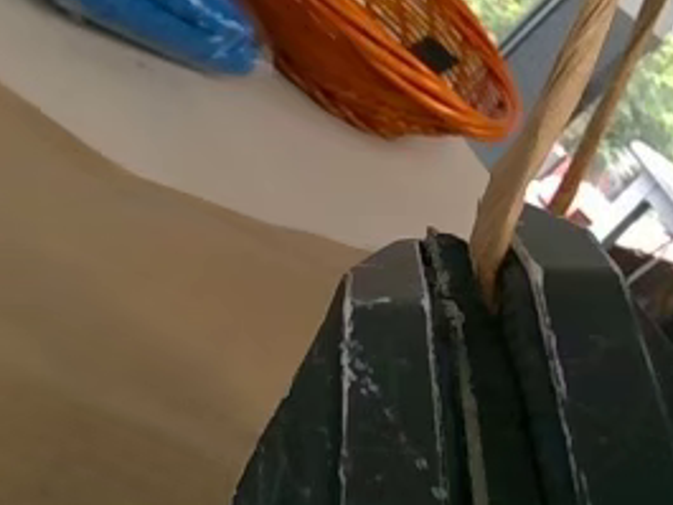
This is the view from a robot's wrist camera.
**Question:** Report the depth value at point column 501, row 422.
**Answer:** Somewhere near 0.066 m.

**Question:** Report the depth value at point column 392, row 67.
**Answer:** Somewhere near 0.520 m.

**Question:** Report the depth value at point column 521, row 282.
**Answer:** Somewhere near 0.073 m.

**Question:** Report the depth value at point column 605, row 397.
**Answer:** Somewhere near 0.063 m.

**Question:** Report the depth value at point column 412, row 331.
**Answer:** Somewhere near 0.070 m.

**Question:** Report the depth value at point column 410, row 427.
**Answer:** Somewhere near 0.063 m.

